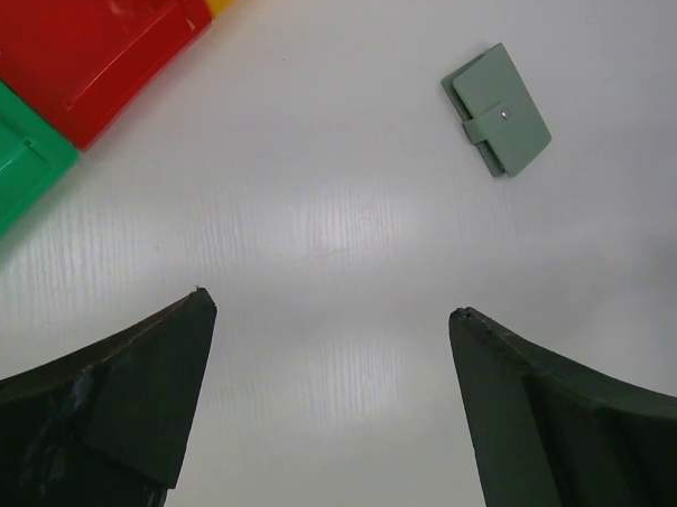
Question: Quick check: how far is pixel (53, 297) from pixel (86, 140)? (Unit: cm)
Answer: It comes to 9.9 centimetres.

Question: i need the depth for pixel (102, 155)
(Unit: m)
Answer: Roughly 0.288 metres from the viewpoint.

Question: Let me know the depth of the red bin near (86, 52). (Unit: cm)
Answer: Around 28.4 centimetres.

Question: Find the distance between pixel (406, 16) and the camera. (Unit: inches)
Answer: Approximately 15.0 inches.

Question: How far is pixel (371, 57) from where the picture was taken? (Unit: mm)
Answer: Its depth is about 367 millimetres.

